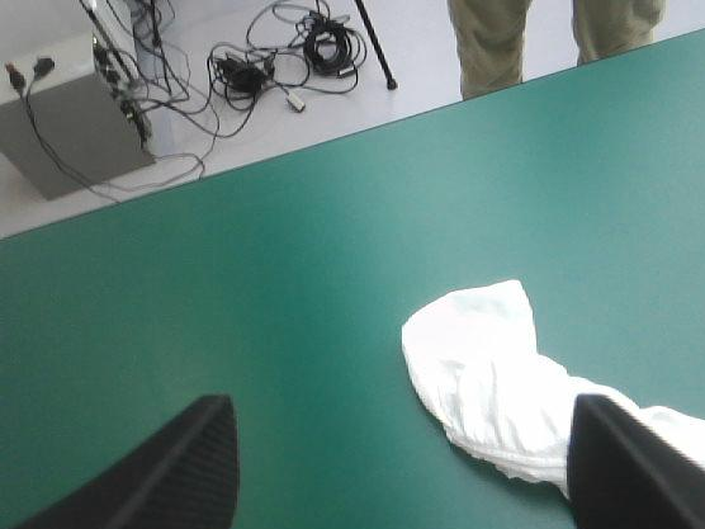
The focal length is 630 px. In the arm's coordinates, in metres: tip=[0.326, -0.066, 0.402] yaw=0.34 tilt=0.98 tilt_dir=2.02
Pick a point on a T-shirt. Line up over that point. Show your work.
T-shirt: at (488, 382)
Where the gripper would land: below the picture
Error right in the picture ≈ 0.010 m
Error up in the picture ≈ 0.154 m
Picture right, in the arm's axes = (cos(yaw), sin(yaw)) = (cos(0.34), sin(0.34)) = (0.943, 0.333)
Picture up, in the arm's axes = (-sin(yaw), cos(yaw)) = (-0.333, 0.943)
Move = error right * picture right + error up * picture up = 0.010 * (0.943, 0.333) + 0.154 * (-0.333, 0.943) = (-0.042, 0.149) m
Target = tip + move = (0.326, -0.066) + (-0.042, 0.149) = (0.284, 0.083) m
Distance to move = sqrt((-0.042)^2 + 0.149^2) = 0.155 m
Already lined up (within 0.02 m)? 0.155 >= 0.02, so no
